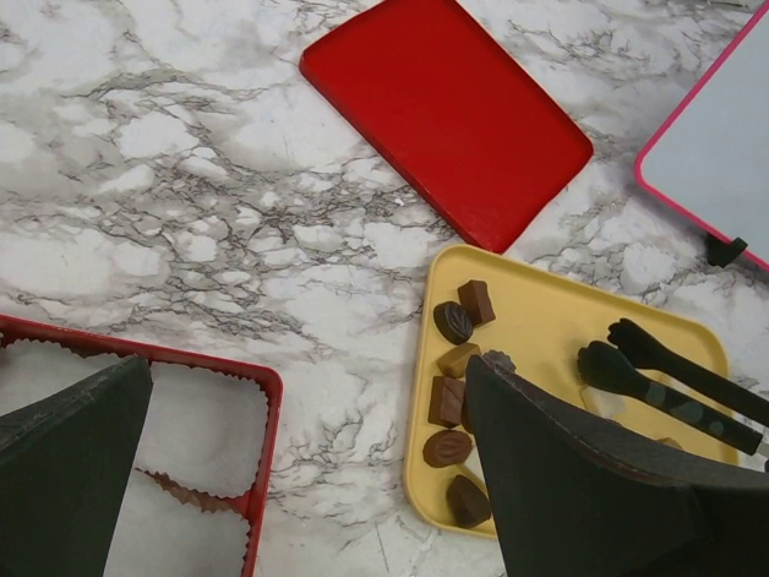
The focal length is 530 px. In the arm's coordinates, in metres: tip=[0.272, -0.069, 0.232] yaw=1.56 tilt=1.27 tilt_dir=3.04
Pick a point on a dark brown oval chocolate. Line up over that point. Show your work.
Dark brown oval chocolate: at (465, 499)
Where the gripper would land: (223, 451)
Gap right in the picture ~ 0.163 m
Gap up in the picture ~ -0.027 m
Picture right, in the arm's axes = (cos(yaw), sin(yaw)) = (cos(1.56), sin(1.56)) = (0.011, 1.000)
Picture up, in the arm's axes = (-sin(yaw), cos(yaw)) = (-1.000, 0.011)
Move = gap right * picture right + gap up * picture up = 0.163 * (0.011, 1.000) + (-0.027) * (-1.000, 0.011) = (0.029, 0.163) m
Target = tip + move = (0.272, -0.069) + (0.029, 0.163) = (0.301, 0.094) m
Length of the move = sqrt(0.029**2 + 0.163**2) = 0.166 m
Lined up before moving (within 0.02 m)? 0.166 >= 0.02, so no
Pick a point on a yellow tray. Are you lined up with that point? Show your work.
Yellow tray: at (555, 313)
Where the gripper would land: (223, 451)
Gap right in the picture ~ 0.276 m
Gap up in the picture ~ 0.125 m
Picture right, in the arm's axes = (cos(yaw), sin(yaw)) = (cos(1.56), sin(1.56)) = (0.011, 1.000)
Picture up, in the arm's axes = (-sin(yaw), cos(yaw)) = (-1.000, 0.011)
Move = gap right * picture right + gap up * picture up = 0.276 * (0.011, 1.000) + 0.125 * (-1.000, 0.011) = (-0.122, 0.277) m
Target = tip + move = (0.272, -0.069) + (-0.122, 0.277) = (0.150, 0.208) m
Length of the move = sqrt((-0.122)**2 + 0.277**2) = 0.303 m
Lined up (within 0.02 m)? 0.303 >= 0.02, so no
